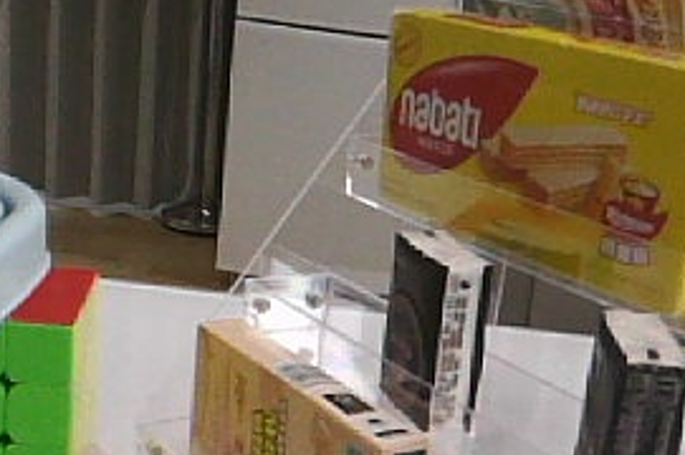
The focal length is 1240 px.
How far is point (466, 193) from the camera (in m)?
0.554
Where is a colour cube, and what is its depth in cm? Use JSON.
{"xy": [34, 372], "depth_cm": 55.5}
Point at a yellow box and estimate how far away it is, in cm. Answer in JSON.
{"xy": [605, 160], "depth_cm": 48.2}
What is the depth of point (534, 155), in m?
0.514
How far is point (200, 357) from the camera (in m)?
0.590
